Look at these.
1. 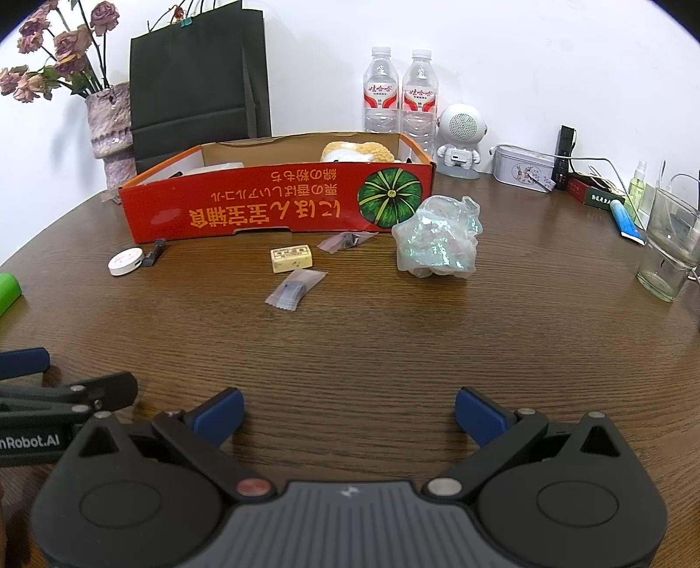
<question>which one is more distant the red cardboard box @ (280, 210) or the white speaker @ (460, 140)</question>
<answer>The white speaker, by depth.</answer>
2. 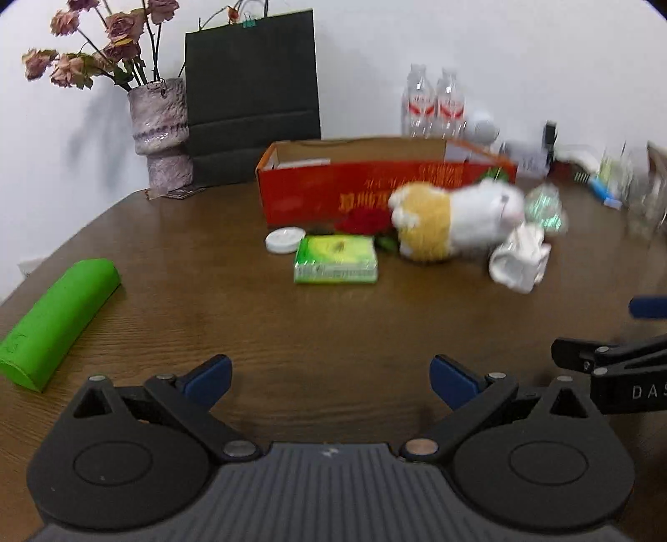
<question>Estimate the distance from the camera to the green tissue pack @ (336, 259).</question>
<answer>Depth: 0.249 metres.</answer>
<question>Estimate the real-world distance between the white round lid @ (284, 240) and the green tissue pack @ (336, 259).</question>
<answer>It's about 0.076 metres.</answer>
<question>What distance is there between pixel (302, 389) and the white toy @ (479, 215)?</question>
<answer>About 0.184 metres apart.</answer>
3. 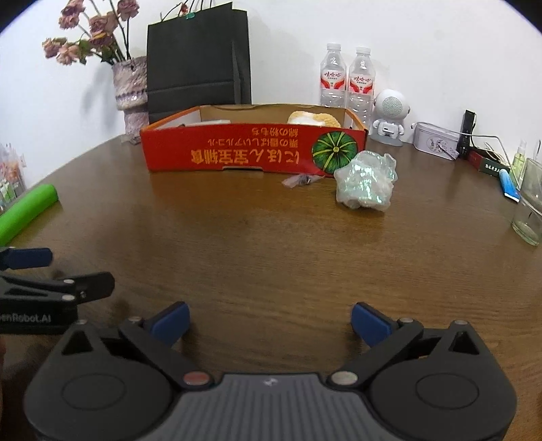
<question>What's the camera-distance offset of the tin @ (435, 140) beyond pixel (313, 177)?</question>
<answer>The tin @ (435, 140) is farther by 0.135 metres.</answer>
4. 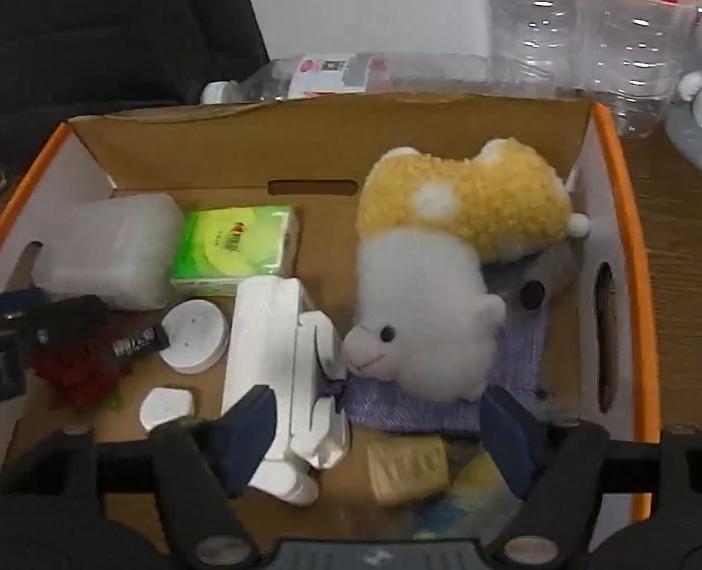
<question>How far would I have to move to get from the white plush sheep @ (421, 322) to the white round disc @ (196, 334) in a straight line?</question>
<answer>Just about 0.132 metres.</answer>
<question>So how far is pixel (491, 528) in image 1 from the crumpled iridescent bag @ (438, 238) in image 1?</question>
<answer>Estimated: 0.195 metres.</answer>
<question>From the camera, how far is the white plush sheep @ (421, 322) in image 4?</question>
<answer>Roughly 0.205 metres from the viewpoint.</answer>
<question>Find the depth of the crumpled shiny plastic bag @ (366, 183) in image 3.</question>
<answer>Maybe 0.233 metres.</answer>
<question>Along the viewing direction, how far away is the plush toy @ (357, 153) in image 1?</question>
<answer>Looks like 0.375 metres.</answer>
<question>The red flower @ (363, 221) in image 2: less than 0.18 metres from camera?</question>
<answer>no</answer>
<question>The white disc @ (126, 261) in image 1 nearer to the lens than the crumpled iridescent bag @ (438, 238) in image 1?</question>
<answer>no</answer>
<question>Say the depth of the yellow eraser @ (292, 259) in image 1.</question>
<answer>Estimated at 0.257 metres.</answer>
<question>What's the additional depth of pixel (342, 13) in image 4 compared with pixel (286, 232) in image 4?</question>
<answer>About 0.073 metres further away.</answer>
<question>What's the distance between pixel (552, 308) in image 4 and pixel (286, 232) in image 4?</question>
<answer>approx 0.147 metres</answer>
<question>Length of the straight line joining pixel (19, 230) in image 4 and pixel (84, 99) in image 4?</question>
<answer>Approximately 0.102 metres.</answer>
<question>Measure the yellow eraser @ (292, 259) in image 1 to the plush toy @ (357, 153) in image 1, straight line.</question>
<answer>roughly 0.203 metres</answer>
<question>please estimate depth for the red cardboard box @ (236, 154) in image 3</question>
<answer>Its depth is about 0.336 metres.</answer>
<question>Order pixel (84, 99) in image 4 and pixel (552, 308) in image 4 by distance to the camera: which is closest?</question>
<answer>That would be pixel (552, 308) in image 4.</answer>
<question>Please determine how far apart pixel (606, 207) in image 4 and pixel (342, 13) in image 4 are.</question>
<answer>Roughly 0.257 metres in a straight line.</answer>
